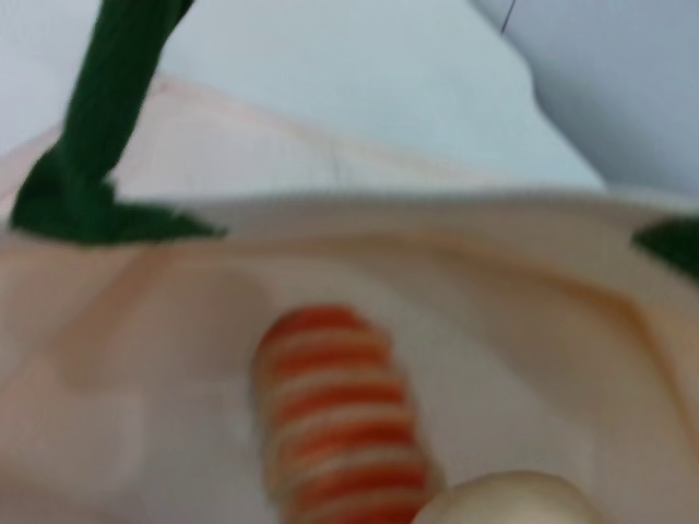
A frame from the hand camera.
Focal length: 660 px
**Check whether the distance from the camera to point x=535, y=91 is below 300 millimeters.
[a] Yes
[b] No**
b

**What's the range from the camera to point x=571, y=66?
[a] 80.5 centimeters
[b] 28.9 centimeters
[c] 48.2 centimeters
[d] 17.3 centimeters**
c

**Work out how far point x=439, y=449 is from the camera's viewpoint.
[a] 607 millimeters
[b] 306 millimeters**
b

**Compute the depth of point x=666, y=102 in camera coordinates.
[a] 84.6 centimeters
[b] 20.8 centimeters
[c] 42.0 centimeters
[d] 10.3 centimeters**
c

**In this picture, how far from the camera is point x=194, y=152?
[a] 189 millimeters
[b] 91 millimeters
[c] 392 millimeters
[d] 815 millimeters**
c

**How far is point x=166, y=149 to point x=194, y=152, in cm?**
1.6 centimeters

